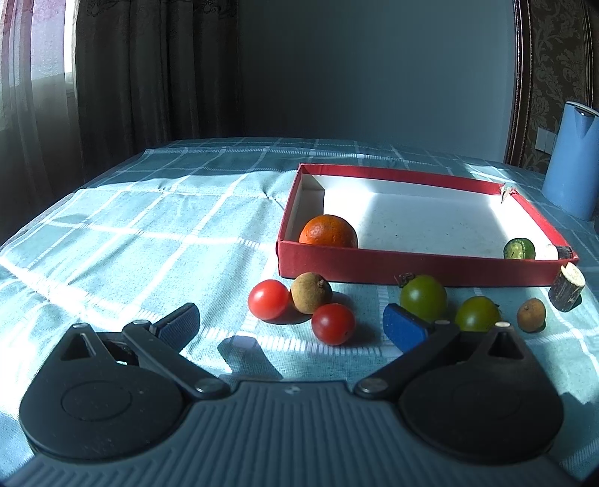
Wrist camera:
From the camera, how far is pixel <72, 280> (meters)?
0.196 m
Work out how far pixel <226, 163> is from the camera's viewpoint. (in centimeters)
47.1 cm
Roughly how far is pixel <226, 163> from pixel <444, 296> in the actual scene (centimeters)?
41.4 cm
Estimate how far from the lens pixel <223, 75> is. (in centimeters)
110.7 cm
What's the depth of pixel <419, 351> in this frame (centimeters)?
7.5 cm
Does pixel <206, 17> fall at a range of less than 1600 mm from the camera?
yes
